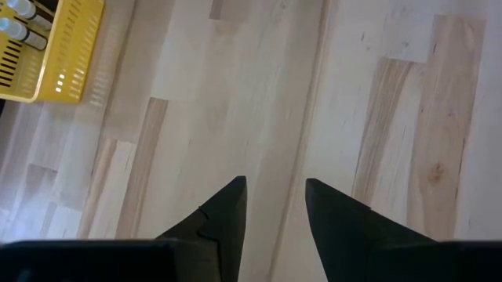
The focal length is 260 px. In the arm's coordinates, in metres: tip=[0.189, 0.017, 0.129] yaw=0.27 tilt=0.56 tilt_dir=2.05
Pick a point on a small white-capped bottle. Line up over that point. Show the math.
Small white-capped bottle: pixel (16, 30)
Going straight down, the gripper lands at: (283, 190)
Error right in the image ≈ -0.273 m
Error up in the image ≈ 0.167 m
Image right, in the arm's axes = (cos(yaw), sin(yaw)) = (cos(0.27), sin(0.27)) = (0.964, 0.267)
Image up, in the arm's axes = (-sin(yaw), cos(yaw)) = (-0.267, 0.964)
Move = error right * image right + error up * image up = -0.273 * (0.964, 0.267) + 0.167 * (-0.267, 0.964) = (-0.308, 0.088) m
New position = tip + move = (0.189, 0.017) + (-0.308, 0.088) = (-0.119, 0.105) m
Length of the move = sqrt((-0.308)^2 + 0.088^2) = 0.320 m
Lined up before the move (within 0.02 m)? 0.320 >= 0.02, so no
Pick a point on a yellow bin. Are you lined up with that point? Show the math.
Yellow bin: pixel (42, 74)
Going straight down, the gripper lands at: (283, 190)
Error right in the image ≈ -0.212 m
Error up in the image ≈ 0.103 m
Image right, in the arm's axes = (cos(yaw), sin(yaw)) = (cos(0.27), sin(0.27)) = (0.964, 0.267)
Image up, in the arm's axes = (-sin(yaw), cos(yaw)) = (-0.267, 0.964)
Move = error right * image right + error up * image up = -0.212 * (0.964, 0.267) + 0.103 * (-0.267, 0.964) = (-0.232, 0.043) m
New position = tip + move = (0.189, 0.017) + (-0.232, 0.043) = (-0.043, 0.060) m
Length of the move = sqrt((-0.232)^2 + 0.043^2) = 0.236 m
Lined up (within 0.02 m)? 0.236 >= 0.02, so no
